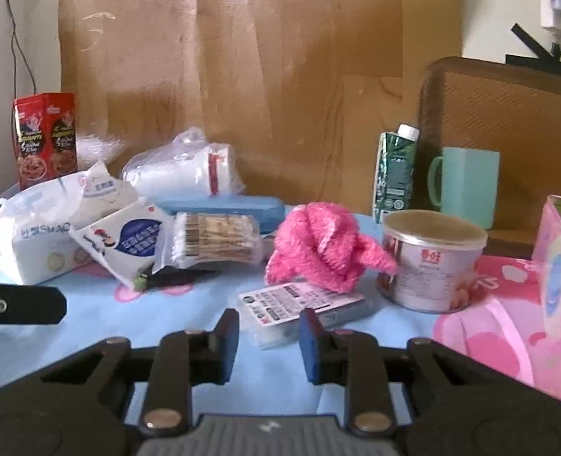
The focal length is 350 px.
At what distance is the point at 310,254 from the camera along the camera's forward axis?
226mm

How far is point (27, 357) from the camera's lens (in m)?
0.169

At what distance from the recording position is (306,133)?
20.13 inches

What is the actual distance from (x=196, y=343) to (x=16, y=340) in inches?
7.15

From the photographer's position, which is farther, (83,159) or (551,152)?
(83,159)

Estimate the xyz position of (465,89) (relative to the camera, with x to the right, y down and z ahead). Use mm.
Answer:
(253, -187, 408)

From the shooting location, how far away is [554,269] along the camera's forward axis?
207 mm

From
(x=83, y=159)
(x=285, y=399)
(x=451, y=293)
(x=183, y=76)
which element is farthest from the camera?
(x=83, y=159)

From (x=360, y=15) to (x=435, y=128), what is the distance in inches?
7.44

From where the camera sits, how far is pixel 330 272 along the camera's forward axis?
226 millimetres

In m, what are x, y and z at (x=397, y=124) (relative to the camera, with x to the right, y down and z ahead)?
(0.167, -0.147, 0.473)

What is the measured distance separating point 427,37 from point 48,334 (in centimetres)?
53.7

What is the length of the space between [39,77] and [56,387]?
0.832 m

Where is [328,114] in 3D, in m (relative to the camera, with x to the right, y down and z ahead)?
(0.071, -0.164, 0.493)

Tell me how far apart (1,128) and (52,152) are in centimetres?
30.5

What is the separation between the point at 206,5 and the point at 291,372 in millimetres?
540

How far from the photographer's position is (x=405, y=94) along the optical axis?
453mm

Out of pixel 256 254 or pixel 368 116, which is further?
pixel 368 116

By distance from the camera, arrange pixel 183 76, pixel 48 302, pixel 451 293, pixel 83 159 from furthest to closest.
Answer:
pixel 83 159, pixel 183 76, pixel 451 293, pixel 48 302

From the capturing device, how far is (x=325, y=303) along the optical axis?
227mm

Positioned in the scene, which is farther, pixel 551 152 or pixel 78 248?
pixel 551 152

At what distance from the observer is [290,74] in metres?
0.486

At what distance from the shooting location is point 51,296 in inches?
5.30
